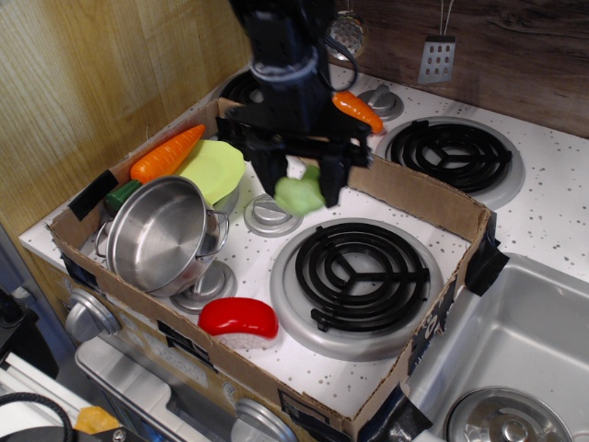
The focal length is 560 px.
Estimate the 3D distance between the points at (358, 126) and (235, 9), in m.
0.102
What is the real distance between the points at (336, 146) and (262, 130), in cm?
5.5
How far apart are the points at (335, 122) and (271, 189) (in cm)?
7.7
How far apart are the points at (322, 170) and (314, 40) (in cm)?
8.9
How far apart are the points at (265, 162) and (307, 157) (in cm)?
3.1
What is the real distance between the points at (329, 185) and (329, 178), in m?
0.007
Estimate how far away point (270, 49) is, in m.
0.313
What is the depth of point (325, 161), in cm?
35.8
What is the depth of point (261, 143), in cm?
37.9
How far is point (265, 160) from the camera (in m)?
0.385
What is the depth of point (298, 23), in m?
0.303
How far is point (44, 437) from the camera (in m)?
0.267
